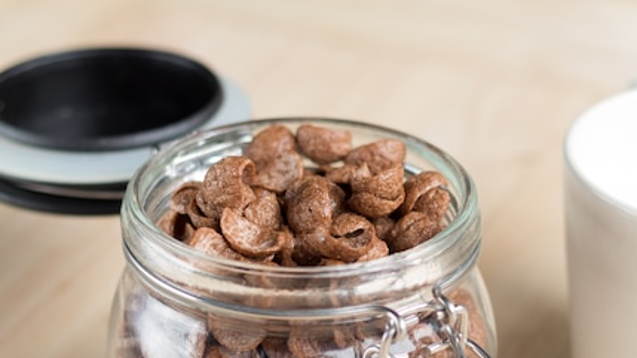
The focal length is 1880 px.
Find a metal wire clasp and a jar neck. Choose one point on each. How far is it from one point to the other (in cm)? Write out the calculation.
Metal wire clasp: pixel (459, 349), depth ~ 50.9 cm
Jar neck: pixel (278, 280), depth ~ 49.7 cm
Offset across the image ~ 5.1 cm
Depth offset = 50.9 - 49.7 = 1.2 cm
Distance = sqrt(offset across the image**2 + depth offset**2) = sqrt(5.1**2 + 1.2**2) = 5.2 cm
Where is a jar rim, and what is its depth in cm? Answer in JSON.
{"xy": [281, 275], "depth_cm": 49.5}
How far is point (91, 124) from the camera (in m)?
0.709
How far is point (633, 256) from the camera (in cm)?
54.0
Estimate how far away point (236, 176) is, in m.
0.521
